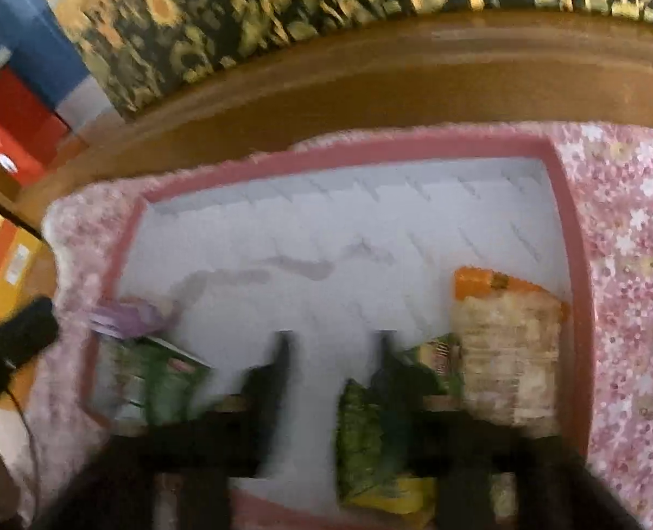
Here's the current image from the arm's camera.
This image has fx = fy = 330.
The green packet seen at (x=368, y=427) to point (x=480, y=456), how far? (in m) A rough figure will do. 0.05
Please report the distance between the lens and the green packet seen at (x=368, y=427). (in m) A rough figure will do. 0.11
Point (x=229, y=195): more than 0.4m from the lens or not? No
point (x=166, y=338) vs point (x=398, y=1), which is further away point (x=166, y=338)
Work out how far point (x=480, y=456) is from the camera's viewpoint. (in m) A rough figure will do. 0.06
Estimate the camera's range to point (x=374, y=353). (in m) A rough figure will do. 0.15
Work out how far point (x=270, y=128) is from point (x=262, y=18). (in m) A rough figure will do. 0.07
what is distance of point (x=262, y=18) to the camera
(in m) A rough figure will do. 0.15
